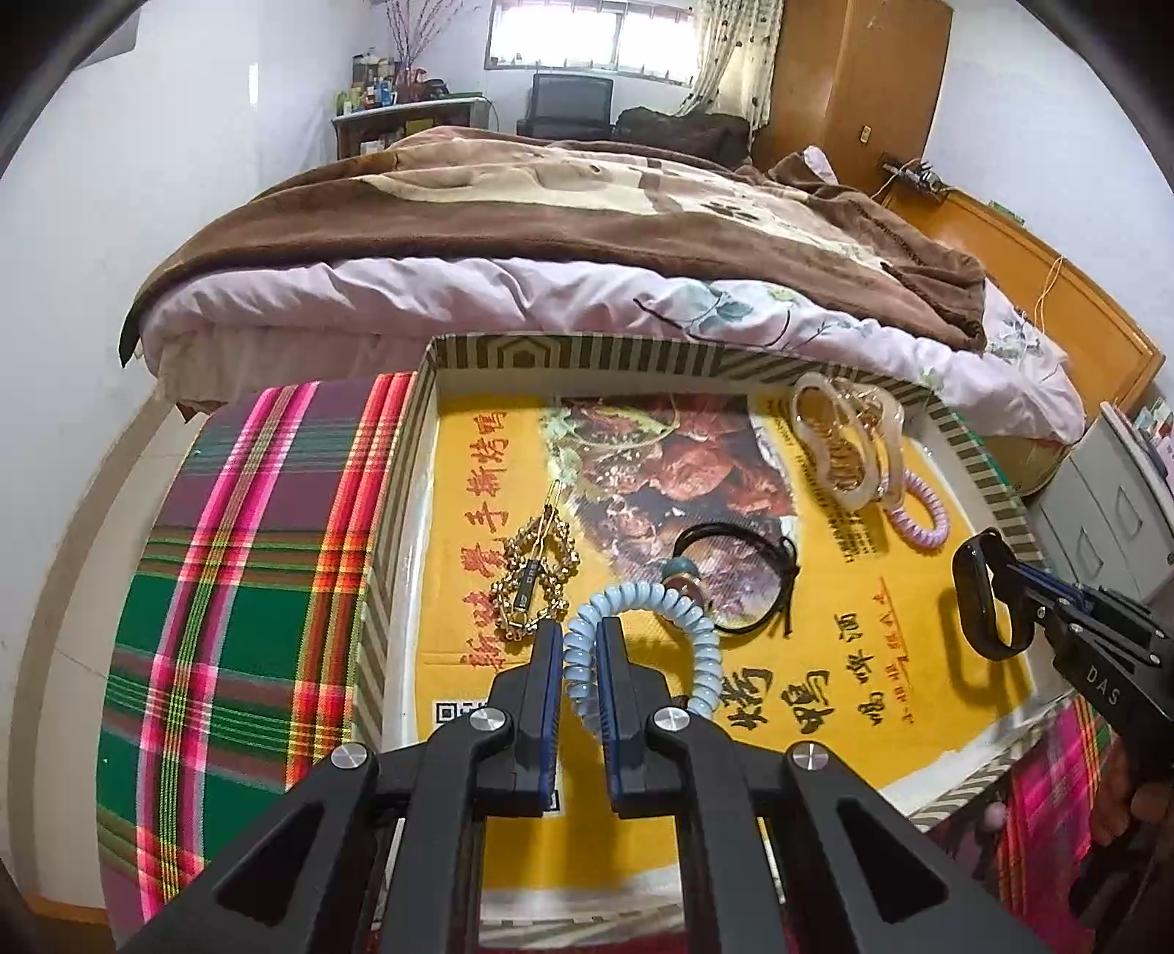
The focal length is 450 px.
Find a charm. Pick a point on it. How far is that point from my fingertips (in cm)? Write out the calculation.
Where the fingertips would meet: pixel (581, 631), depth ≈ 13.1 cm
Charm: pixel (511, 594), depth ≈ 15.3 cm
Ahead = object depth - fingertip depth = 15.3 - 13.1 = 2.2 cm
Right of the fingertips ≈ -2.4 cm
Down from the fingertips ≈ -0.7 cm
Total distance = √(ahead² + right² + down²) = √(2.2² + (-2.4)² + (-0.7)²) = 3.3 cm
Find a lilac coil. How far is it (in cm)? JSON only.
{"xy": [910, 531], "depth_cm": 18.7}
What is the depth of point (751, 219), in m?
0.793
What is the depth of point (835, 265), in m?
0.688
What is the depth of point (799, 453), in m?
0.220
